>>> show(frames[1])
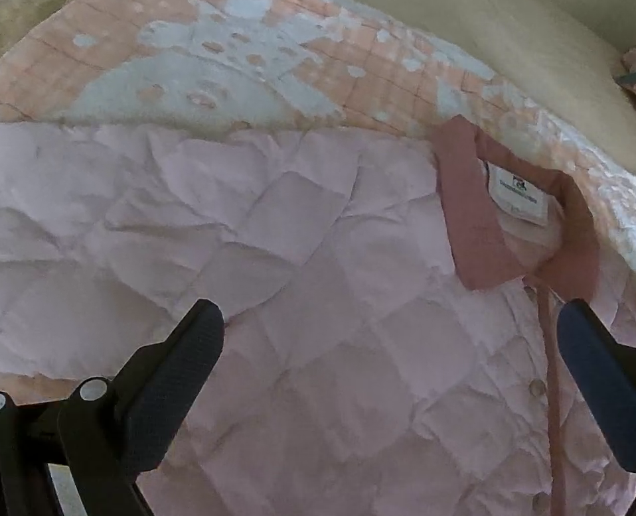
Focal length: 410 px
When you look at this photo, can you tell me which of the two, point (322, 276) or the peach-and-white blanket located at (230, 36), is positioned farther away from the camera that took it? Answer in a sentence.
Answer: Of point (322, 276) and the peach-and-white blanket located at (230, 36), the one farther from the camera is the peach-and-white blanket located at (230, 36).
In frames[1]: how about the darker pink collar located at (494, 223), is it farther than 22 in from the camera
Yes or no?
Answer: No.
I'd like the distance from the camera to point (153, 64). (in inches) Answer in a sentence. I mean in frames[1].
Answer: From where the picture was taken, point (153, 64) is about 14 in away.
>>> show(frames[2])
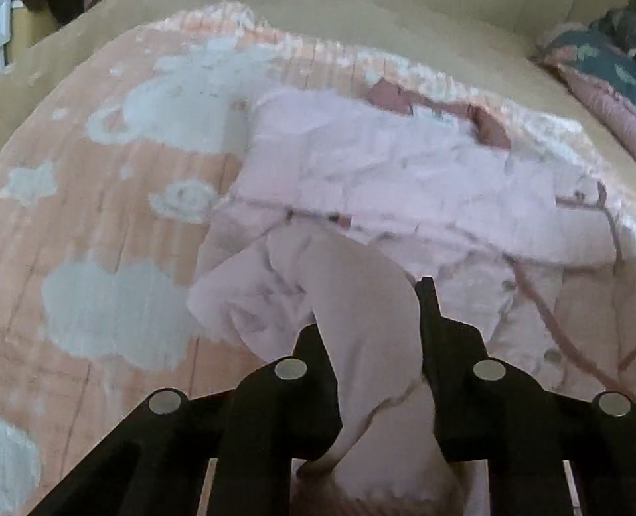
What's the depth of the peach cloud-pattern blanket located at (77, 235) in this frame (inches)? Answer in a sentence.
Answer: The depth of the peach cloud-pattern blanket located at (77, 235) is 12 in.
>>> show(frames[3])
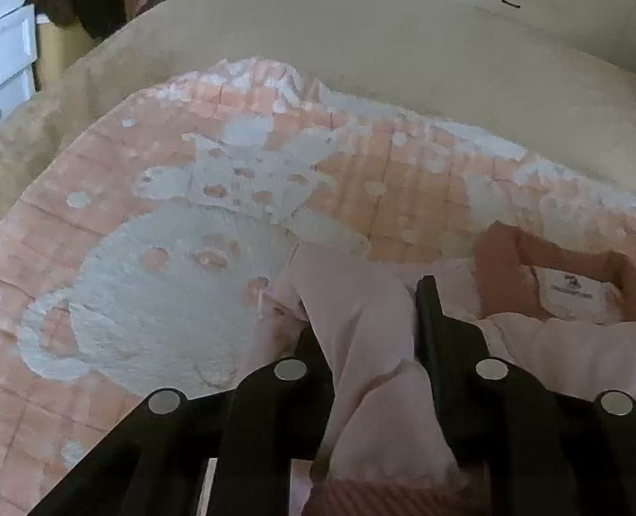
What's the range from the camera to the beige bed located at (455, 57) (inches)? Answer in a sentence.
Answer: In camera coordinates, the beige bed located at (455, 57) has a depth of 31 in.
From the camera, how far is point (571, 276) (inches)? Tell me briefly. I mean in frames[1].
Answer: The range from the camera to point (571, 276) is 14 in.
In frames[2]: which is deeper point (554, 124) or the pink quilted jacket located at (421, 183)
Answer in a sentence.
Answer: As for point (554, 124) and the pink quilted jacket located at (421, 183), the farther away is point (554, 124).
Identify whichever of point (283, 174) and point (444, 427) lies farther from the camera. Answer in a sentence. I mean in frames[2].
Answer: From the camera's viewpoint, the farther of point (283, 174) and point (444, 427) is point (283, 174).
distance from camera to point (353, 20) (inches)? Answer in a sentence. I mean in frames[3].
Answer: From the look of it, point (353, 20) is 32 in from the camera.
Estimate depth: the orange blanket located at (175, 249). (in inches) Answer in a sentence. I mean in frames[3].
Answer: Relative to the camera, the orange blanket located at (175, 249) sits at a depth of 13 in.
